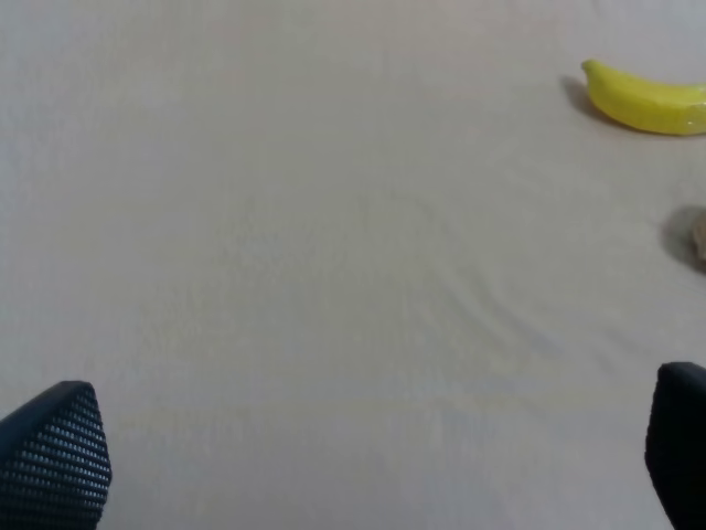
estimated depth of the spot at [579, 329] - 412 mm
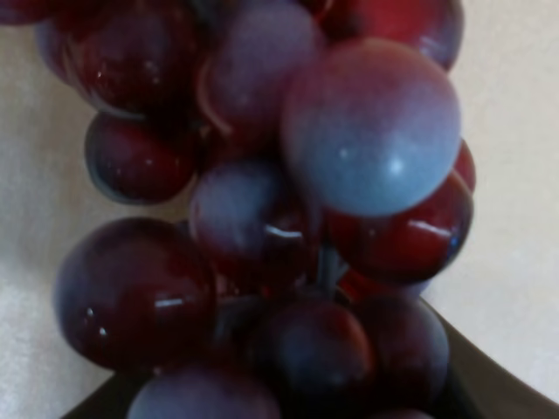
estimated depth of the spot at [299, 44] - 76 mm
